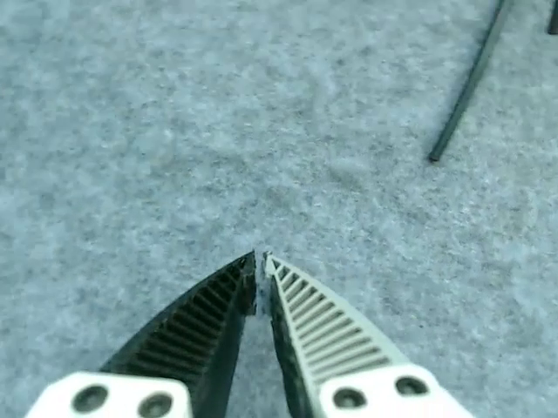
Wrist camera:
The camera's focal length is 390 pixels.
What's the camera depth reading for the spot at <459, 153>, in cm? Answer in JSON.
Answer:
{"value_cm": 14.7}
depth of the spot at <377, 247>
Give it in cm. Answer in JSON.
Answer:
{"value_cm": 14.1}
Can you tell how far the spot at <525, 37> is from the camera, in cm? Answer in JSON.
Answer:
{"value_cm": 14.7}
